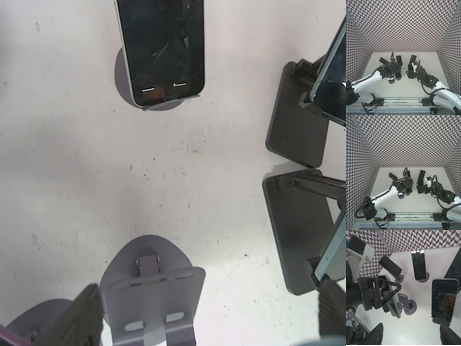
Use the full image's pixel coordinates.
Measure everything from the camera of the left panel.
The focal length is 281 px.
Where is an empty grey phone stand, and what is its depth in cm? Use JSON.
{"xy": [149, 302], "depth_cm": 17.7}
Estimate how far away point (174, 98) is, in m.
0.277
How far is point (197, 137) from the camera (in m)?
0.315
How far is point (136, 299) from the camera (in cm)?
17.2
